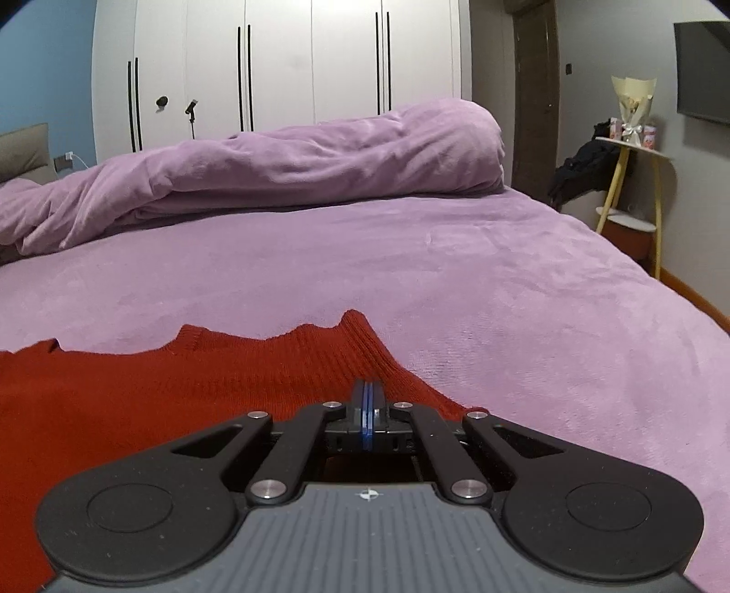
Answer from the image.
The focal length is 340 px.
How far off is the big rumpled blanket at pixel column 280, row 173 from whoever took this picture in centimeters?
57.1
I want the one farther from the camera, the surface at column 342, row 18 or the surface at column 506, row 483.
surface at column 342, row 18
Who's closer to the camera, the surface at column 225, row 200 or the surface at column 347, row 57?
surface at column 225, row 200
